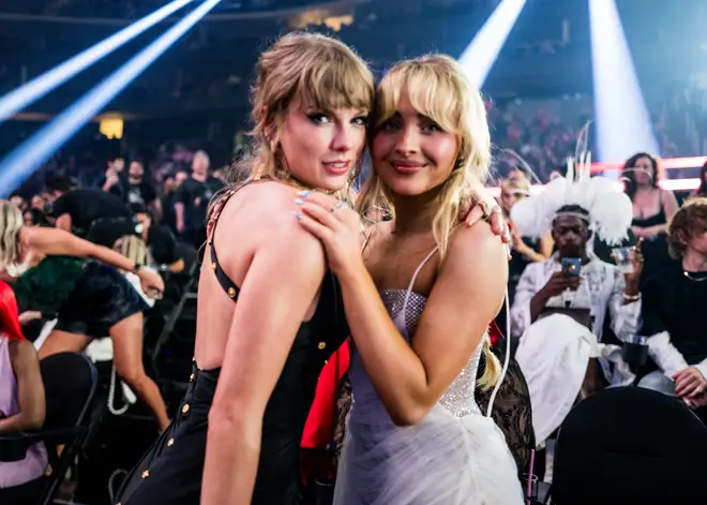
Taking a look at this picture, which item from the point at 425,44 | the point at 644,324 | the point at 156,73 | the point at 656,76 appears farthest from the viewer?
the point at 156,73

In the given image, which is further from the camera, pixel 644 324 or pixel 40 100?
pixel 40 100

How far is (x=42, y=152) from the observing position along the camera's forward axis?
15453mm

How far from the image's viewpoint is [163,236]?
7.11 metres

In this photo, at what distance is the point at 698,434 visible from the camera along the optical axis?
84.7 inches

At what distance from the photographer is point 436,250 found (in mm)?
1578

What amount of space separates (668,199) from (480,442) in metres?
4.38

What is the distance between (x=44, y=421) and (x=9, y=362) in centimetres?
29

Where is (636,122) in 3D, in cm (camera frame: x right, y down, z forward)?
(354, -162, 1034)

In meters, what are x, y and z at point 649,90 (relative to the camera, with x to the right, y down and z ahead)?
(3.85, -2.10, 10.77)

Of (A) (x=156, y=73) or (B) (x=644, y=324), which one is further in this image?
(A) (x=156, y=73)

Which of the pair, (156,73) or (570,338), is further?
(156,73)

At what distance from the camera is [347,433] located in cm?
170

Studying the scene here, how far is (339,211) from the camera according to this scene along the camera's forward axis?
130 cm

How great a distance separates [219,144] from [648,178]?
11856 millimetres

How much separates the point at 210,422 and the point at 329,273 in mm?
296

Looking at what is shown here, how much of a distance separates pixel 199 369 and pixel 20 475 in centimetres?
187

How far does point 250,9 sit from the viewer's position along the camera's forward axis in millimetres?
17047

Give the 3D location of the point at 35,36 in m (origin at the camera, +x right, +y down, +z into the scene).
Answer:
(-6.47, -4.38, 16.88)

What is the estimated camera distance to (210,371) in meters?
1.34

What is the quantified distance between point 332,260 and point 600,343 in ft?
11.4

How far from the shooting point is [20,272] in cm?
487

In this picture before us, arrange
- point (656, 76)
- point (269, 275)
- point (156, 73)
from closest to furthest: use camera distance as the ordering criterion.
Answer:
point (269, 275)
point (656, 76)
point (156, 73)
